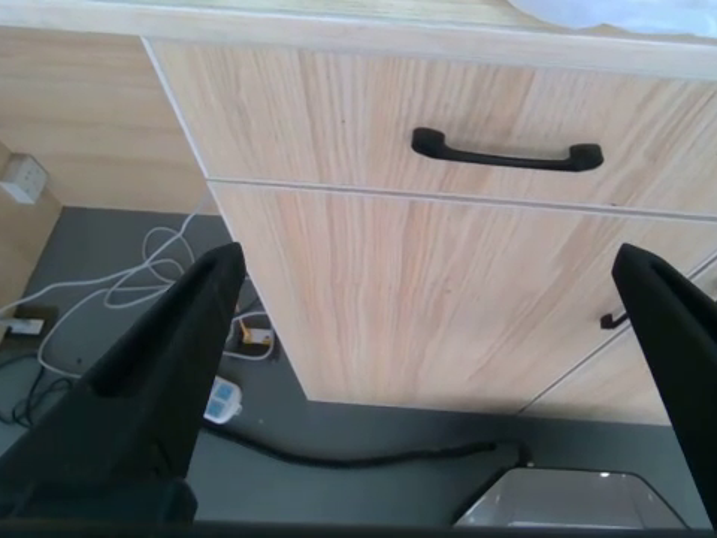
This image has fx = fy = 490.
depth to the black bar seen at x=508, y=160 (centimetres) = 31.7
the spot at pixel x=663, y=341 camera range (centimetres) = 10.3
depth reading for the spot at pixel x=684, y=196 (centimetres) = 35.1
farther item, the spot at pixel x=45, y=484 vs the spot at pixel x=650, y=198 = spot at pixel x=650, y=198
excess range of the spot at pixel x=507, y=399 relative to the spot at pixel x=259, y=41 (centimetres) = 59.4
